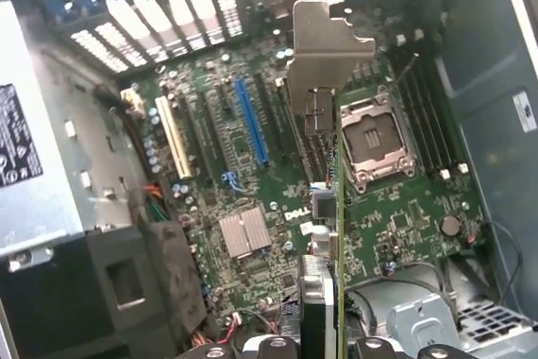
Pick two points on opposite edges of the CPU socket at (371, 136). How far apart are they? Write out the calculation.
Physical size ≈ 8.3 cm
Edge pixels: (360, 101), (385, 176)
Size in the image = sqrt((385 - 360)^2 + (176 - 101)^2) = 79 px
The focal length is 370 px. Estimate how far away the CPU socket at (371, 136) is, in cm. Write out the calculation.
Distance = focal length * physical size / size in the image = 370 * 8.3 / 79 = 38.9 cm
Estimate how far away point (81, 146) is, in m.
0.277
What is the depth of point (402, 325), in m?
0.312
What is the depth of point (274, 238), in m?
0.390
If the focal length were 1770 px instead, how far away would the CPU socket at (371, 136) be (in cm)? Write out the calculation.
Distance = focal length * physical size / size in the image = 1770 * 8.3 / 79 = 186.0 cm
